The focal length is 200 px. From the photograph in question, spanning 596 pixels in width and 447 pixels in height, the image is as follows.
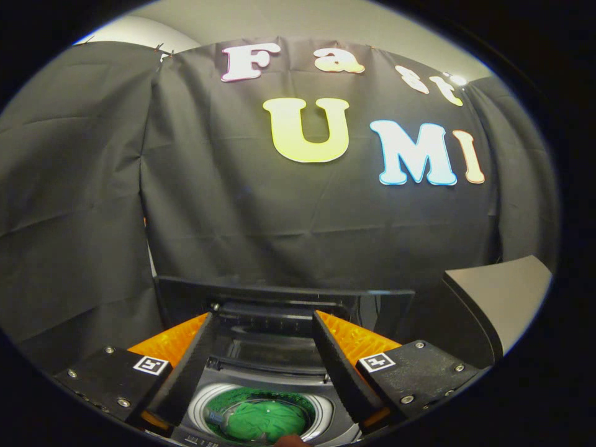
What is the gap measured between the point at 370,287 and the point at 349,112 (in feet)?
2.532

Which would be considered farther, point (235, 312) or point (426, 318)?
point (426, 318)

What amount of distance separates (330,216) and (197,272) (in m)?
0.512

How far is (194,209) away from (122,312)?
480 millimetres

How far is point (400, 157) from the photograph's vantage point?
0.663m

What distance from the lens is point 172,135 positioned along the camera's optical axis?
21.28 inches

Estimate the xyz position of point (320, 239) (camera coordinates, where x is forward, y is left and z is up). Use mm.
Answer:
(697, -79, -62)

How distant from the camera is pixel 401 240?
2.292 feet

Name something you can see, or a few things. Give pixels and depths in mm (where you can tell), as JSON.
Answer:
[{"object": "lid", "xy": [285, 298], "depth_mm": 205}, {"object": "grey slanted panel", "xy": [503, 298]}, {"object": "washing machine", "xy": [261, 372], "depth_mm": 248}, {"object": "green clothes", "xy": [264, 421]}]

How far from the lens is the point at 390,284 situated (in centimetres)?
71.9

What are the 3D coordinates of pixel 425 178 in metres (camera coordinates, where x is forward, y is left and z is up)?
(0.654, -0.498, 0.199)

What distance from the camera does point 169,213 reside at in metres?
0.568

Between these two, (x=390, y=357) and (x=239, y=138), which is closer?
(x=390, y=357)

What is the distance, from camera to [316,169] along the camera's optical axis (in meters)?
0.679

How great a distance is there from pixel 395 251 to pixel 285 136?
0.617 metres

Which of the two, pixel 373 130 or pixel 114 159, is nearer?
pixel 114 159

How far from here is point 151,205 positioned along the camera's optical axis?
21.07 inches

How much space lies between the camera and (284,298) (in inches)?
8.09
